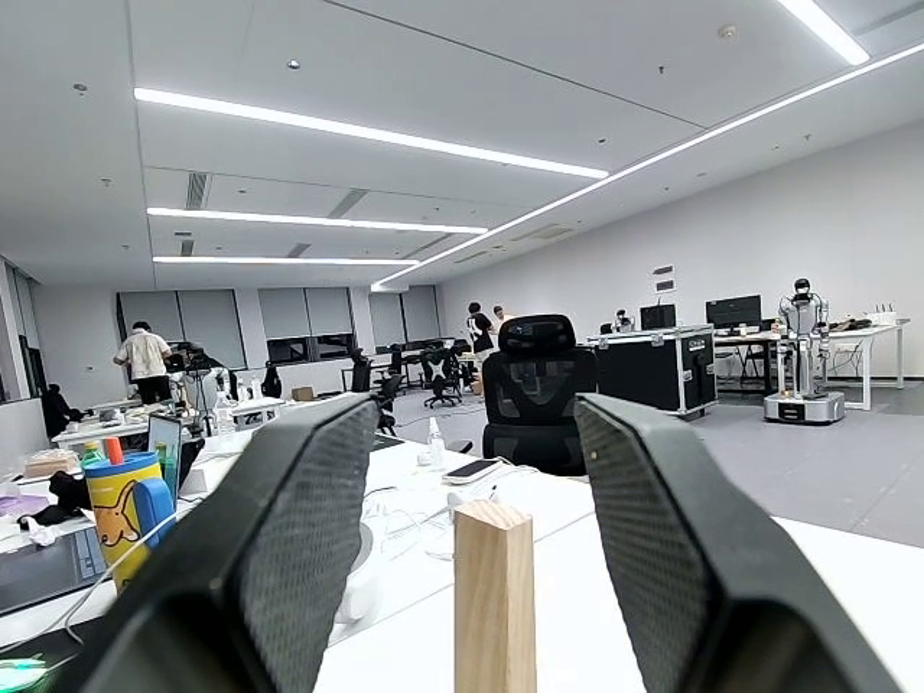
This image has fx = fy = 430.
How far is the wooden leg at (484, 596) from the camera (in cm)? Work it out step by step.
Real size ≈ 3.5 cm
Edge pixels: (455, 596), (533, 596)
Size in the image = 533 − 455 = 78 px
Depth = focal length × real size / size in the image = 430 × 3.5 / 78 = 19.3 cm
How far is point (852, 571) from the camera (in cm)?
49.4
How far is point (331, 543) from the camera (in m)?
0.077
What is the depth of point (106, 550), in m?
0.587
